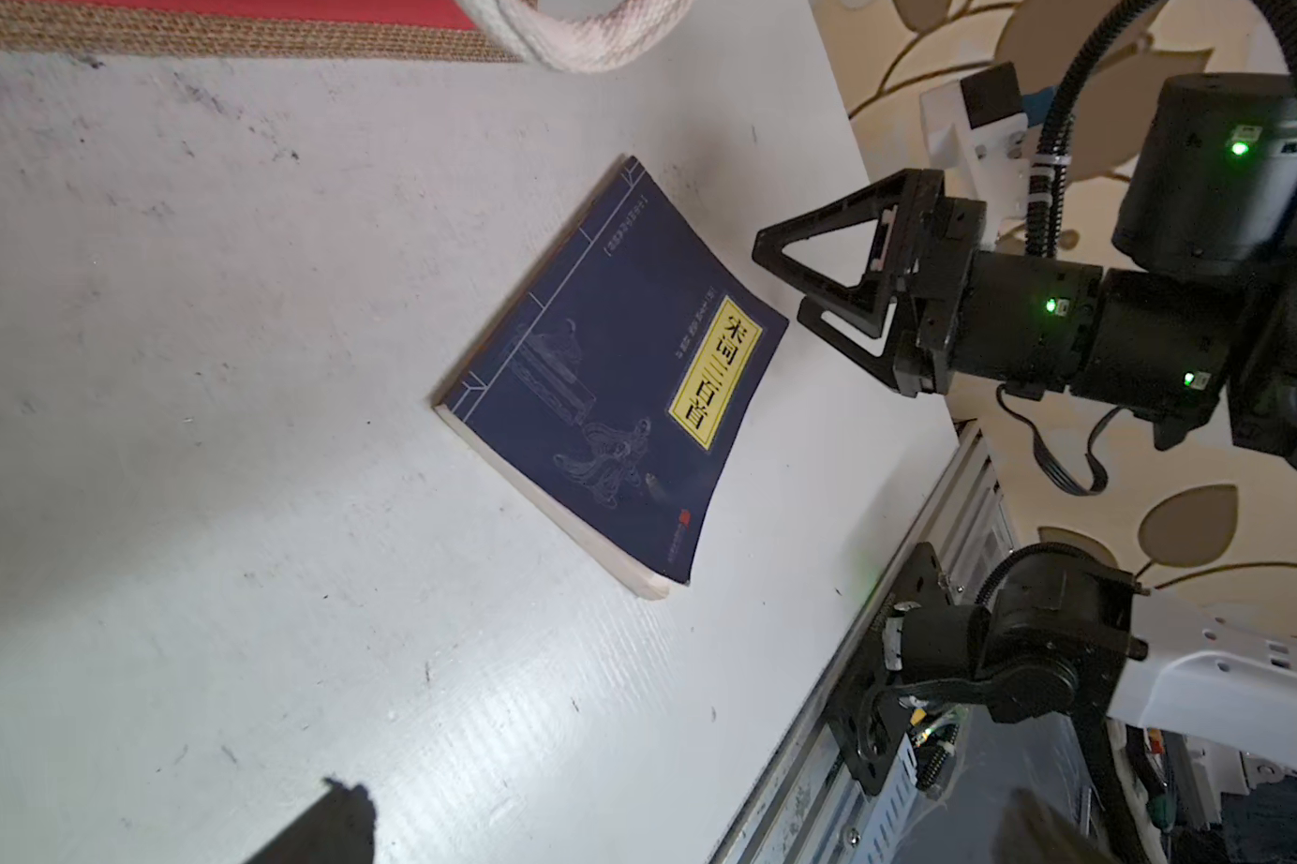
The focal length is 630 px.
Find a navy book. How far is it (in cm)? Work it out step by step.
Position in the image: (603, 393)
Edge pixels: (526, 288), (729, 450)
Apparent span = sqrt((729 - 526)^2 + (450 - 288)^2) = 260 px
True span: about 13.0 cm
Depth = focal length * true span / apparent span = 630 * 13.0 / 260 = 31.5 cm
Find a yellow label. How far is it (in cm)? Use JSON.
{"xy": [733, 335], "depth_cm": 36.7}
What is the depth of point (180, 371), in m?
0.192
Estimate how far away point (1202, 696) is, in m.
0.328
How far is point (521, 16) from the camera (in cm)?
15.1
